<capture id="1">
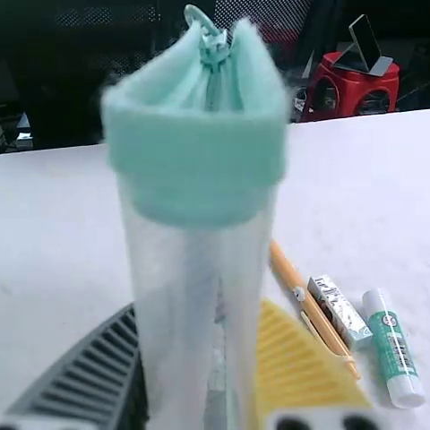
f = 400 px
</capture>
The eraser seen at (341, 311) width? roughly 1.9 centimeters
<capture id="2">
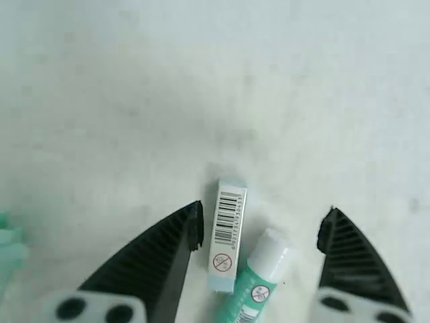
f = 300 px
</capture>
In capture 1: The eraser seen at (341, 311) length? roughly 5.9 centimeters
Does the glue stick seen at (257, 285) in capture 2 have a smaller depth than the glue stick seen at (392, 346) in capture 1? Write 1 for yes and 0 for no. 1
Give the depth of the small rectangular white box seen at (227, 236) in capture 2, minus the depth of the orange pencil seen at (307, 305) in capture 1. -13.1 centimeters
